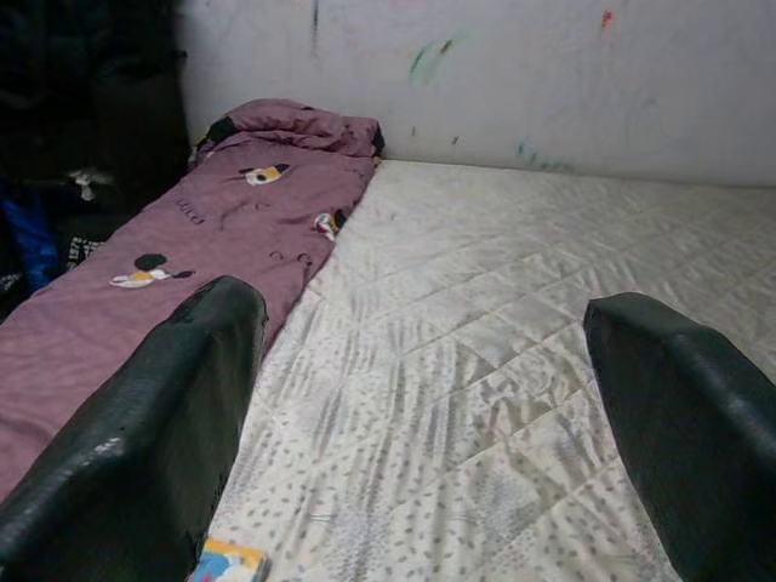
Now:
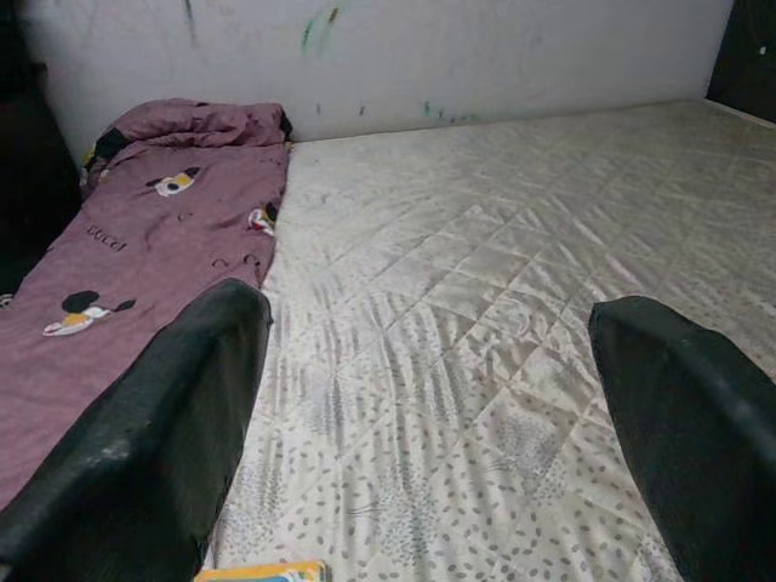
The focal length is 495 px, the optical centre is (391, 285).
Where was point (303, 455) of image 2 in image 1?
[286, 451]
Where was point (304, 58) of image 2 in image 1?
[411, 82]
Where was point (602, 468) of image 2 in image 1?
[572, 553]
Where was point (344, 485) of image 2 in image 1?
[312, 490]
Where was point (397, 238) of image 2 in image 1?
[448, 269]
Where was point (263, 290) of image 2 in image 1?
[307, 289]
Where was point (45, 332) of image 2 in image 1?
[112, 282]
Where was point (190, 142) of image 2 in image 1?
[289, 141]
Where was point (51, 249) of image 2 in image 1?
[144, 211]
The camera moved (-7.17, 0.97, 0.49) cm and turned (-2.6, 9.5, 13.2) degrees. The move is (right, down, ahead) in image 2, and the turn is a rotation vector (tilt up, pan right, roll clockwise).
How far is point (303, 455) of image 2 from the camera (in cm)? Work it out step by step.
Same point in image 1: (286, 451)
Lens distortion: small
Without the rotation = (286, 451) rotated by (2.6, -9.5, -13.2) degrees = (240, 463)
Parallax in x = 240 − 303 = -63 px
Pixels from centre = 240 − 391 = -151 px
Depth = (focal length × move right − pixels from centre × move ahead) / parallax = (495 × (-7.17) − (-151) × 0.49) / (-63) = (-3549.15 − (-73.99)) / (-63) = -3475.16 / (-63) = 55.2 cm
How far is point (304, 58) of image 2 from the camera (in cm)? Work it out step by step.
Same point in image 1: (411, 82)
Lens distortion: small
Without the rotation = (411, 82) rotated by (2.6, -9.5, -13.2) degrees = (277, 63)
Parallax in x = 277 − 304 = -27 px
Pixels from centre = 277 − 391 = -114 px
Depth = (focal length × move right − pixels from centre × move ahead) / parallax = (495 × (-7.17) − (-114) × 0.49) / (-27) = (-3549.15 − (-55.86)) / (-27) = -3493.29 / (-27) = 129.4 cm
